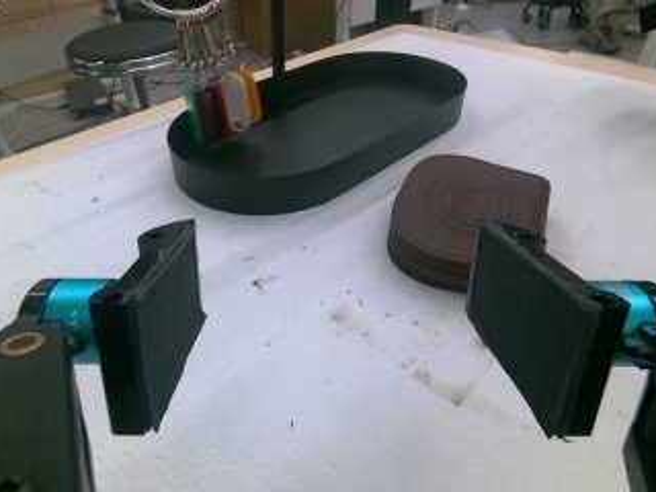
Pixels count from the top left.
Prompt: Depth of the spot at pixel <650, 42> from the viewer, in inches? Digits only.
Response: 88.9

Prompt: What distance is the spot at pixel <599, 240> from the camera at, in inches? Digits only.
Response: 11.3

Prompt: Could you tell me how far apart the spot at pixel <599, 240> and the spot at pixel <572, 121> really are, in inches? Digits only.
Response: 7.2

Prompt: Depth of the spot at pixel <650, 458> from the viewer, in inches? Digits only.
Response: 2.9

Prompt: Depth estimate for the spot at pixel <15, 269>, please. Use inches. Digits only.
Response: 10.1

